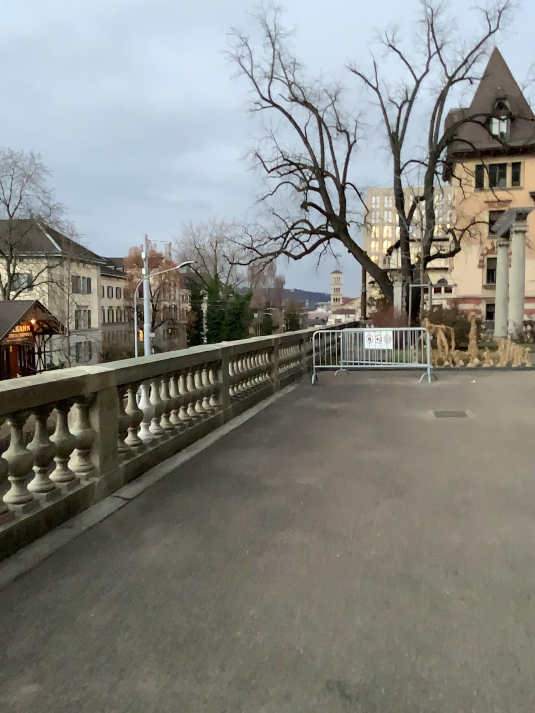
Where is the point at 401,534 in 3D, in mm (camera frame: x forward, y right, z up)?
(3885, 889, -1226)

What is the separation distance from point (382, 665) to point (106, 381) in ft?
10.3

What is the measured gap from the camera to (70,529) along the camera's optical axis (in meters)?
4.12

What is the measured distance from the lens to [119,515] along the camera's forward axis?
4.43m

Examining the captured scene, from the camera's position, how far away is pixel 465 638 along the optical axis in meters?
2.66

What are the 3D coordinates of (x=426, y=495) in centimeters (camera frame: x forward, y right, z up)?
(462, 125, -115)

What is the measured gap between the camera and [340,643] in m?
2.67

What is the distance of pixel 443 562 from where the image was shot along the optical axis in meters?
3.44

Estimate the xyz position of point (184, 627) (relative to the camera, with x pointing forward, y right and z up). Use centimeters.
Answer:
(286, -40, -135)

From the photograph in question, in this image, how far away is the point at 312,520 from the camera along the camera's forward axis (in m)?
4.22

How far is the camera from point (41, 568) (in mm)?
3529

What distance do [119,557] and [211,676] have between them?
4.61 feet

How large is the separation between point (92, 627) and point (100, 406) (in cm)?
220

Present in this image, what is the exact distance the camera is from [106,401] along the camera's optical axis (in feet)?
15.9

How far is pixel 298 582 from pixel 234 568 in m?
0.43

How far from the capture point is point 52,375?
4.06m
